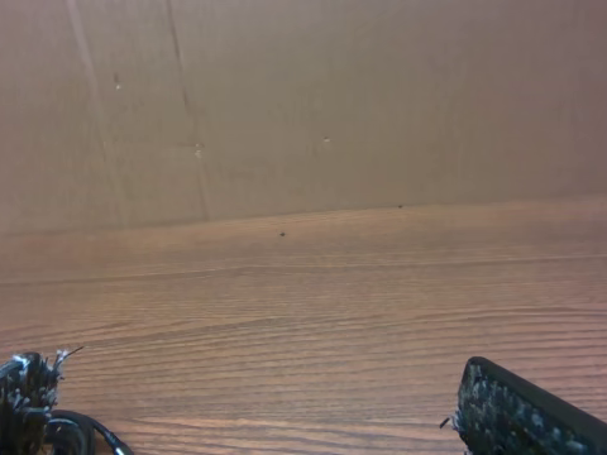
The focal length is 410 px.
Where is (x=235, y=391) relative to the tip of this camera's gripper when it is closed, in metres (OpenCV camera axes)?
(-0.046, 0.099, 0.236)

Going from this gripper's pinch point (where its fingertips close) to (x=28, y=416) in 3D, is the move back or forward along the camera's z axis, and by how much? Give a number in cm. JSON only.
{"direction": "back", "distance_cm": 1.8}

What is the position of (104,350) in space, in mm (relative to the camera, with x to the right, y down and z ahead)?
(-195, 121, 383)

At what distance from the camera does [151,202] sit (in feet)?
2.10

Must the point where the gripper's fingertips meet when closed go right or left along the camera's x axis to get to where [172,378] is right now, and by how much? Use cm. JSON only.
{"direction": "left", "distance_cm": 10.4}

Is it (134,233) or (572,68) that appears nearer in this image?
(572,68)

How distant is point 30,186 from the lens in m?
0.63

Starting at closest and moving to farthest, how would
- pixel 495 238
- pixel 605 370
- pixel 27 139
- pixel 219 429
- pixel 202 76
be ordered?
pixel 219 429 < pixel 605 370 < pixel 495 238 < pixel 202 76 < pixel 27 139

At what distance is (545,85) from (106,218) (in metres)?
0.67

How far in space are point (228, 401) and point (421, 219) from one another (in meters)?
0.38

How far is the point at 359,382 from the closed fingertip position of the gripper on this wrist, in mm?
259

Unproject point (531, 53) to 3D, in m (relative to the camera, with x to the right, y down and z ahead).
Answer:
(0.288, -0.221, 0.547)

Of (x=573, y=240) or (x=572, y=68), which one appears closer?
(x=573, y=240)

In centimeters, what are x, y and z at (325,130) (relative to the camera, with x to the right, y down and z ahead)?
(3.0, -13.8, 59.1)

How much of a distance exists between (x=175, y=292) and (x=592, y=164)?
588mm

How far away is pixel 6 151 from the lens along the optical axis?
0.61m

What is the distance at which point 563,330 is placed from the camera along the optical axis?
372 mm

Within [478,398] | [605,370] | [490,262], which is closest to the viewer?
[478,398]

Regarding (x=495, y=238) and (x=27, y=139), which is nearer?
(x=495, y=238)

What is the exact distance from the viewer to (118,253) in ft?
1.88

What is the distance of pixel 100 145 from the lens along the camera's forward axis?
60.4cm

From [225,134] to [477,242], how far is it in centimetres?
36.7

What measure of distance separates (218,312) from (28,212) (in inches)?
17.95

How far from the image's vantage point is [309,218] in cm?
62.4

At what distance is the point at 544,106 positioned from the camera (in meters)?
0.57

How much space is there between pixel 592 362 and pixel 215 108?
50.6 centimetres

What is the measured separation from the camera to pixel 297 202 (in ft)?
2.09
